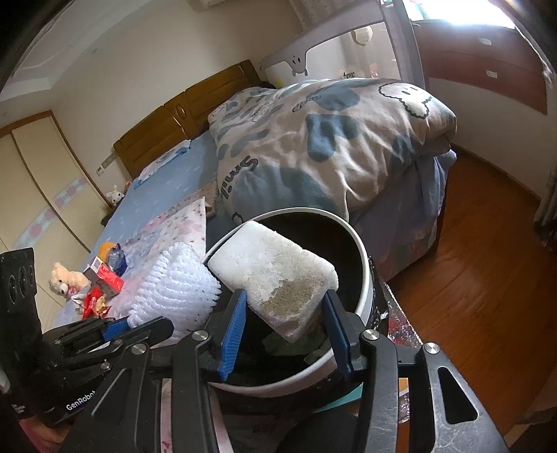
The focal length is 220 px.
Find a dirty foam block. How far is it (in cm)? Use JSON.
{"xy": [285, 280], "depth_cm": 11.7}
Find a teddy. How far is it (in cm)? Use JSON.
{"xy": [115, 195], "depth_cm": 183.4}
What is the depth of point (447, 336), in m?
0.499
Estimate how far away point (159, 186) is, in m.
1.161
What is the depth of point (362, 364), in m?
0.064
